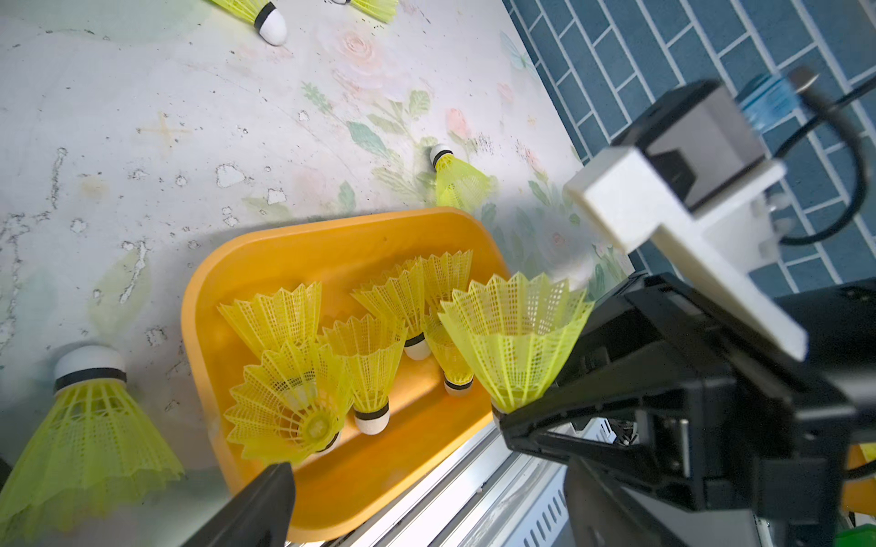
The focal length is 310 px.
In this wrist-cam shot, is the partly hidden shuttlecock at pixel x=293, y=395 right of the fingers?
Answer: No
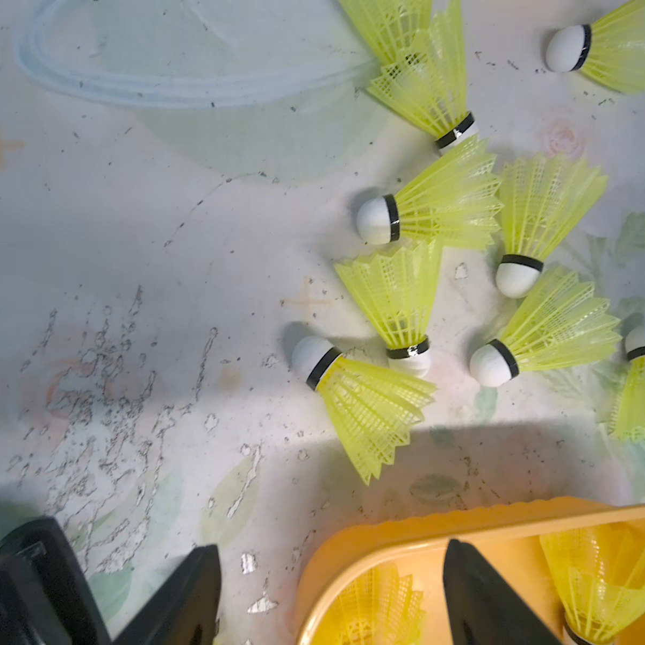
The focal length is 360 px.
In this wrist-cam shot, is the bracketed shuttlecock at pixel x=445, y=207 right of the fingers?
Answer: Yes
